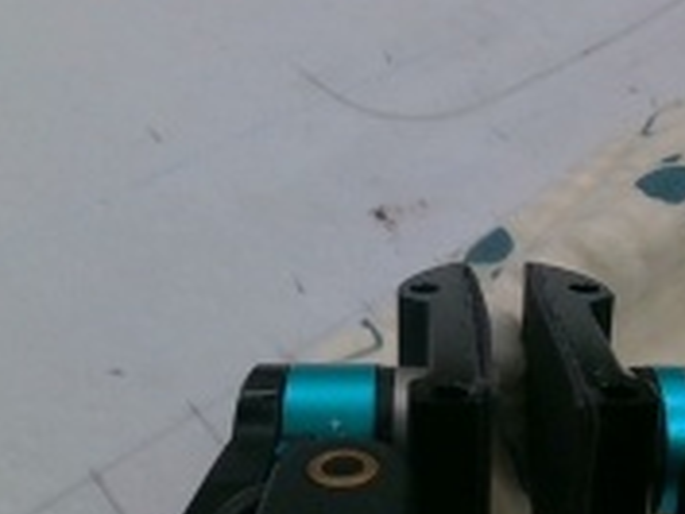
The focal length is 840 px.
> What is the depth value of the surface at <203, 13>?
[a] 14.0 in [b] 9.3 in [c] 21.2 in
b
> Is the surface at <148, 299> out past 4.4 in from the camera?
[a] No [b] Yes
b
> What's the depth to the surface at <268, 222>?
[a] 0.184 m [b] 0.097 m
a
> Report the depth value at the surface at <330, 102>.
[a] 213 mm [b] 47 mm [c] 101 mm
a
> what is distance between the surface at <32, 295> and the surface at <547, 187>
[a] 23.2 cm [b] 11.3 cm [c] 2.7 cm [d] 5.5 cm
b
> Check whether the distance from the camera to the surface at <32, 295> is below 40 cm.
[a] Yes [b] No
a
